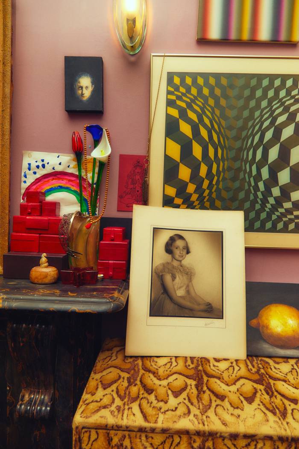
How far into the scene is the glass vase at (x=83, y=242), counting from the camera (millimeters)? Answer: 1124 mm or so.
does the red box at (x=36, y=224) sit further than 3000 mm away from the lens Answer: No.
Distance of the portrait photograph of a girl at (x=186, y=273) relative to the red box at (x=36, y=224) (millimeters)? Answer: They're about 509 mm apart.
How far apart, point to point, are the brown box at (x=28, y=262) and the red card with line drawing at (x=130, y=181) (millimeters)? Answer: Estimated: 439 mm.
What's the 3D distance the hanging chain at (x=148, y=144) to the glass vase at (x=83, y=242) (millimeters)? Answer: approx 409 mm
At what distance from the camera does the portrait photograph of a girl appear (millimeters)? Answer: Approximately 1098 mm.
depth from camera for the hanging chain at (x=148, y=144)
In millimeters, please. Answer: Close to 1225 mm.
